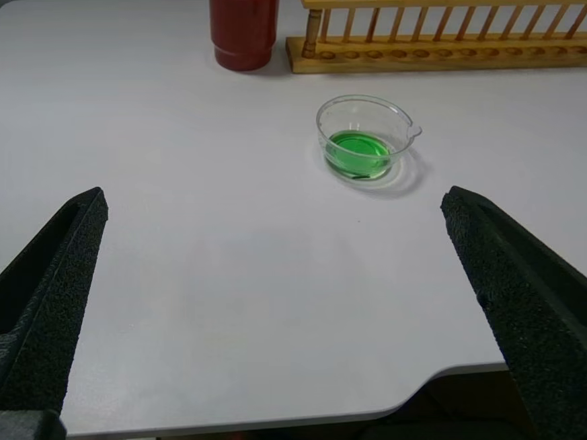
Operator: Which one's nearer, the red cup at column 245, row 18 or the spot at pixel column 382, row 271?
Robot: spot at pixel column 382, row 271
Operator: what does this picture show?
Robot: a white table with a clear glass dish of green liquid, a wooden rack and a dark red container at the back, and two dark gripper fingers at the sides.
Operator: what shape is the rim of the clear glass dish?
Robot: the rim is round with a small pouring spout on one side.
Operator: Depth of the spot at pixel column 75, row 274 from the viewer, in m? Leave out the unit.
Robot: 0.094
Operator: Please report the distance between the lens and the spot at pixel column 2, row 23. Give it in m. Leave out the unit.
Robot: 0.525
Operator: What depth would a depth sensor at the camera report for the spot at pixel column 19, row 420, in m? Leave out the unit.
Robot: 0.057
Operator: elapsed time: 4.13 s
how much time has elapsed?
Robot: 4.13 seconds
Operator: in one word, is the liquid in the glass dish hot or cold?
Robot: can't tell
